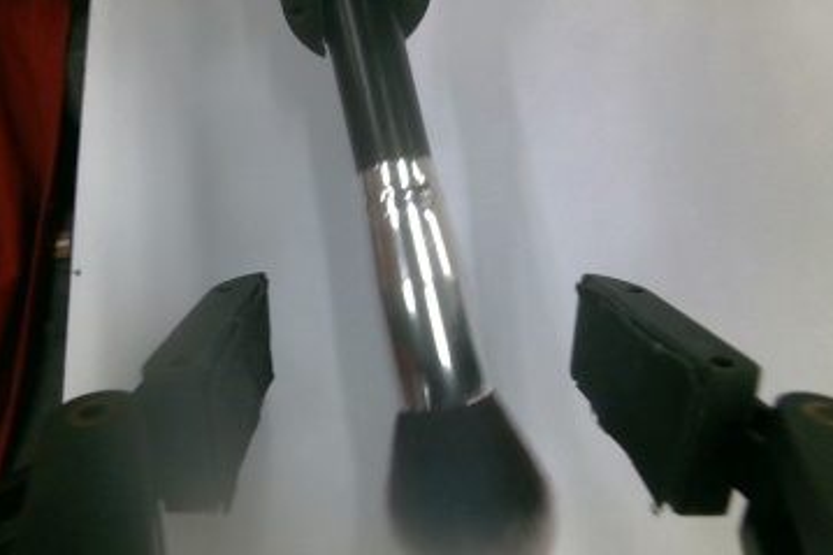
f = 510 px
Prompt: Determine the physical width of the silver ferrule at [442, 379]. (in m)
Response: 0.016 metres

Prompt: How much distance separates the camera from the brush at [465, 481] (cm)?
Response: 8.3 centimetres

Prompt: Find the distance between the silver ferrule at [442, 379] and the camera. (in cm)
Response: 8.7 centimetres

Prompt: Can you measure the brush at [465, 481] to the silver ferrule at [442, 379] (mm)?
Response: 17 millimetres

